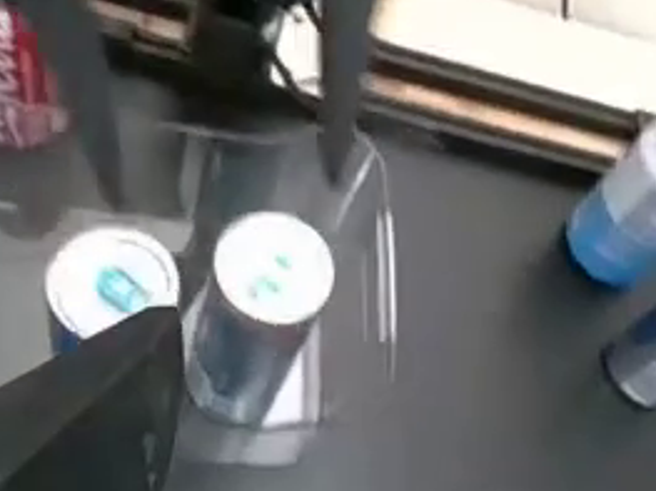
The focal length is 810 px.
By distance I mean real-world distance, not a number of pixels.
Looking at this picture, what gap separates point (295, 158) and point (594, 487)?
265 millimetres

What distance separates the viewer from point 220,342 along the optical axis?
14.69 inches

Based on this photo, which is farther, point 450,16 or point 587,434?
point 450,16

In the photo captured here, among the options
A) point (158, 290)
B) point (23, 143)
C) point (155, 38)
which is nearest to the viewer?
point (158, 290)

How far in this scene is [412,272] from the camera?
1.755ft

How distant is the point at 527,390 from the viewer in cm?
50.9

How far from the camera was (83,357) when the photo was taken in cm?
8.9

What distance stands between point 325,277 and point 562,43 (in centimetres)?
43.0

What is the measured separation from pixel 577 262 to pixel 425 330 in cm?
13.3

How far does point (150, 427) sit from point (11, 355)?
1.255ft

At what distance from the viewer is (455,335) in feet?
1.701

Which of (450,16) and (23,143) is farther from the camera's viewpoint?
(450,16)

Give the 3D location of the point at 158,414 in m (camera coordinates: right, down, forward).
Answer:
(-0.020, 0.020, 0.097)

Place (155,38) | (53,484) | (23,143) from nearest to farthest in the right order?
1. (53,484)
2. (23,143)
3. (155,38)

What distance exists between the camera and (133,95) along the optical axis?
0.552 m

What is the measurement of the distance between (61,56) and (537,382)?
398 mm

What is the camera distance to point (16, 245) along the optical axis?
0.476m

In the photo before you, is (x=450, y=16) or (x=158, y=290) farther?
(x=450, y=16)

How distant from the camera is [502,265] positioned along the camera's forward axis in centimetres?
55.5

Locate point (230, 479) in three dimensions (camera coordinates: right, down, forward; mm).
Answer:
(-52, 125, 442)

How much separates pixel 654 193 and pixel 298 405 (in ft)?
0.810

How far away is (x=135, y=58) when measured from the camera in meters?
0.566

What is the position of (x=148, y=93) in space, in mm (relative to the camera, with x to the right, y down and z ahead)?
(-123, -105, 555)
